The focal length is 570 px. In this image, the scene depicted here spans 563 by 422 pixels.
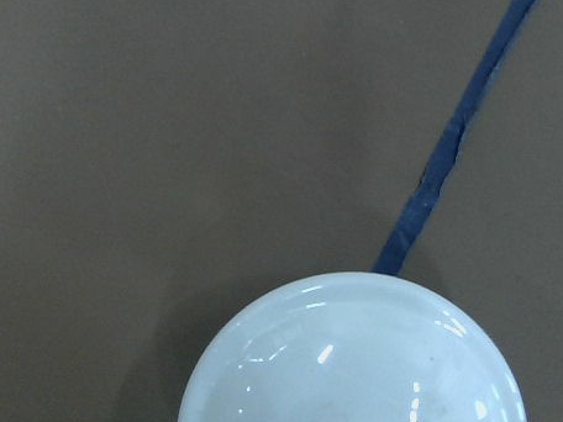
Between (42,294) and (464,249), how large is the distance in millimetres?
148

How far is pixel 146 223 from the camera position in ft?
0.66

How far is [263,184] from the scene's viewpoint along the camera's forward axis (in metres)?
0.20

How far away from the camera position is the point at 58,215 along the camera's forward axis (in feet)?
0.67

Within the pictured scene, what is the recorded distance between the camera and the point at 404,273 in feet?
0.66

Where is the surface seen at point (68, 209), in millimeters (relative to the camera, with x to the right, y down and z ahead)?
(-73, -1, 204)

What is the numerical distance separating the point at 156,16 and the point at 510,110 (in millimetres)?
126

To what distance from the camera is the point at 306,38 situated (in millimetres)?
194

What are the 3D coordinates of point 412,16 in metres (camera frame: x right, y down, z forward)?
(0.045, -0.067, 0.191)

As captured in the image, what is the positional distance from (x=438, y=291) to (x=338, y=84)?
0.263 ft

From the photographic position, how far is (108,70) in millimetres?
199

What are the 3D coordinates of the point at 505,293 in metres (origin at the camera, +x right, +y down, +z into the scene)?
(0.079, 0.029, 0.199)

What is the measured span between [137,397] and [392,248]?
0.10 m

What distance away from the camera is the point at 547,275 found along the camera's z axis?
0.20m

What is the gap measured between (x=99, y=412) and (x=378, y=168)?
13.1cm

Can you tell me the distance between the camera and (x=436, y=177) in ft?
0.65

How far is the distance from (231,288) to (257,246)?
17 millimetres

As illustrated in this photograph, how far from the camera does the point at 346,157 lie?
0.20 m
